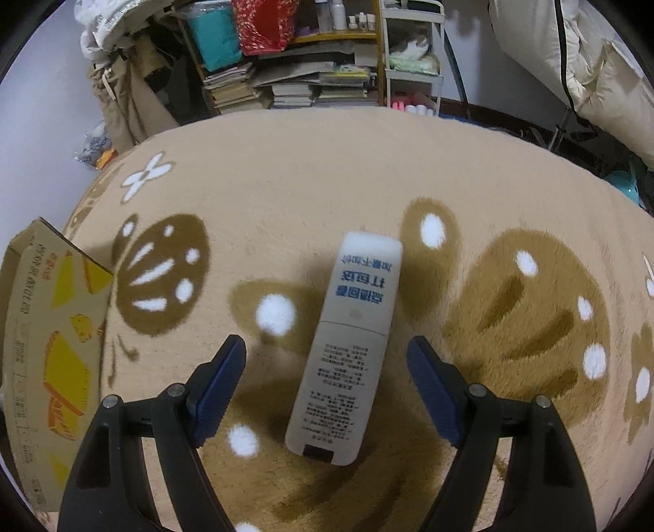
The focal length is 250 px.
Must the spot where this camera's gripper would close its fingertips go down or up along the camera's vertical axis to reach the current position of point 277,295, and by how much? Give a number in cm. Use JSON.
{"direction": "up", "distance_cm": 2.1}

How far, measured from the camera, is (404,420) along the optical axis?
12.0 centimetres

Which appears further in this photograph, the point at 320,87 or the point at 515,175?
the point at 320,87

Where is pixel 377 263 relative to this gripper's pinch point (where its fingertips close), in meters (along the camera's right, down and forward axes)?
(0.029, -0.041, 0.015)

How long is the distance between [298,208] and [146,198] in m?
0.194

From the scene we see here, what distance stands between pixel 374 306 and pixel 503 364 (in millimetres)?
93

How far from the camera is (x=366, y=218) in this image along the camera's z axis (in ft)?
0.595

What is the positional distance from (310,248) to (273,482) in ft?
0.521

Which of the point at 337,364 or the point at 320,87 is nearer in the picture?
the point at 337,364

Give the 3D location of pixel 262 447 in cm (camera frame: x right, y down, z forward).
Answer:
(-3.8, 10.5, 12.2)

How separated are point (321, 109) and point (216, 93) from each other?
815 mm

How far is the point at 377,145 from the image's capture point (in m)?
0.222

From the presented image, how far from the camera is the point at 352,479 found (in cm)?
10.8

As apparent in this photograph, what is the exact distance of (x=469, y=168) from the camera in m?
0.195

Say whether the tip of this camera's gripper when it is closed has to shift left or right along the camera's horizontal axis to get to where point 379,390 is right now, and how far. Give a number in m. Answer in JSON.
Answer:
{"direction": "right", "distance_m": 0.030}

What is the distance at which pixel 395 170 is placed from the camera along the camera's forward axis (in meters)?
0.202

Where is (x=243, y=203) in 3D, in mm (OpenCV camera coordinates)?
(-70, -59, 203)

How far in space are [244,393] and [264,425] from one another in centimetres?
2.4

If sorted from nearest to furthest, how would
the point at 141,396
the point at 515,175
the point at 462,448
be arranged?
1. the point at 462,448
2. the point at 141,396
3. the point at 515,175

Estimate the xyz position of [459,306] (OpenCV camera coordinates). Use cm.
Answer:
(8.4, 2.1, 14.2)

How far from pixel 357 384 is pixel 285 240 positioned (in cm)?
11.1

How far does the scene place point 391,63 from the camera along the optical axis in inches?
23.42

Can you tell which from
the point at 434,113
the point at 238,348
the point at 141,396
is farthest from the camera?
the point at 434,113

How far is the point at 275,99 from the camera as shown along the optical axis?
2.655 feet

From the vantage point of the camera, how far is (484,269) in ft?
0.489

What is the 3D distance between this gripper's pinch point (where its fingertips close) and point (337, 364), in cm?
1.3

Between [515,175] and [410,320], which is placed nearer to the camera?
[410,320]
